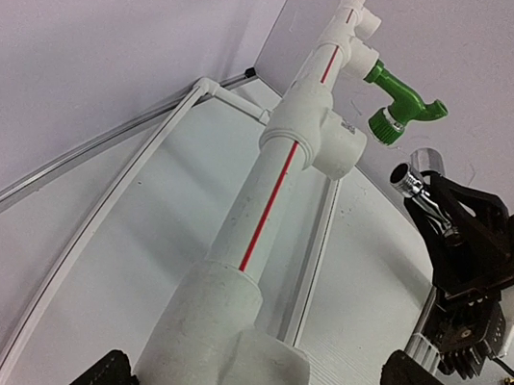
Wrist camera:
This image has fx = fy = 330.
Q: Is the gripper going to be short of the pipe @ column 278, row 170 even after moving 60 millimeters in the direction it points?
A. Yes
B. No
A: A
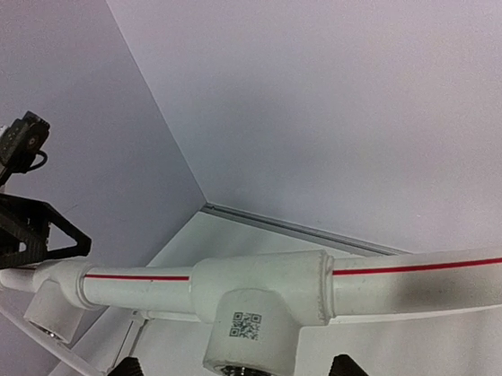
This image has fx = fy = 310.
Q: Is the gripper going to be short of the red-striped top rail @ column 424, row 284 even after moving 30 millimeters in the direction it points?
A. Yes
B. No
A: B
